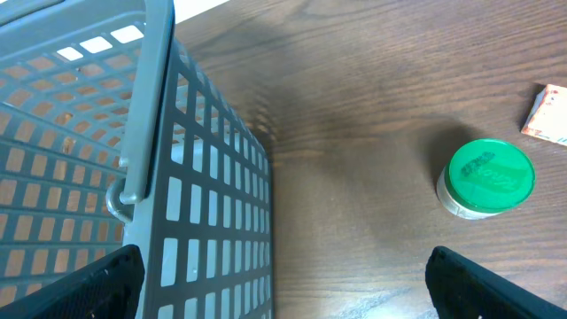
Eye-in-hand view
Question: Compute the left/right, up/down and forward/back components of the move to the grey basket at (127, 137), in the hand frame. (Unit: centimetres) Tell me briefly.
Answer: Travel 7.3 cm left, 2.3 cm up and 5.4 cm forward.

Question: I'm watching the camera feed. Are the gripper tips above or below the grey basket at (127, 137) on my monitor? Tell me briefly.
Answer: In the photo, the gripper tips are below the grey basket at (127, 137).

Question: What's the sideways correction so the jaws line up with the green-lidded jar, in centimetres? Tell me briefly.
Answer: 17.7 cm right, more or less.

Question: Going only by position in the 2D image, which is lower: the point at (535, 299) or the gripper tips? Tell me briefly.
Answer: In the 2D image, the point at (535, 299) appears lower than the gripper tips.

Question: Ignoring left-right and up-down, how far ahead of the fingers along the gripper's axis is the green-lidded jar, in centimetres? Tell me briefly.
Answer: The green-lidded jar: 14.6 cm.

